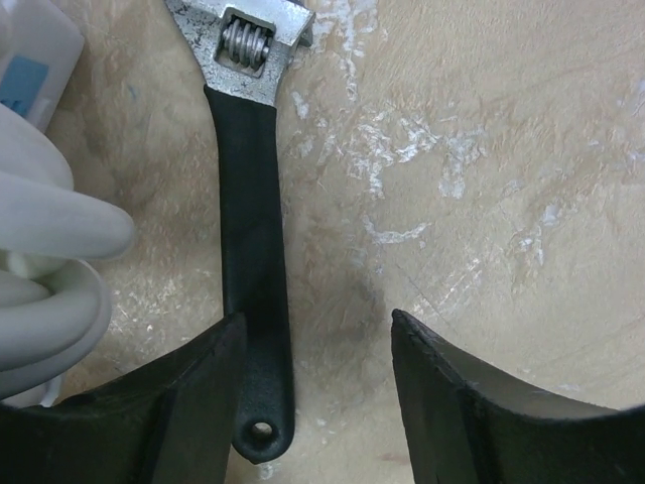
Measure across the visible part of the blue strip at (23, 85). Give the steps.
Physical span: about 1.0 cm
Endpoints: (4, 76), (38, 92)
Apparent span = sqrt((38 - 4)^2 + (92 - 76)^2) = 38 px
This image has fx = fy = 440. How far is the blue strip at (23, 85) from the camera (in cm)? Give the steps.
Distance = focal length * physical span / apparent span = 440 * 1.0 / 38 = 11.6 cm
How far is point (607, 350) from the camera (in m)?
0.169
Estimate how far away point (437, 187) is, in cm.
15.6
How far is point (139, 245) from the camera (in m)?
0.154
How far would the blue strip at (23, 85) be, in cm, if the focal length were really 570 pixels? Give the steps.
Distance = focal length * physical span / apparent span = 570 * 1.0 / 38 = 15.0 cm
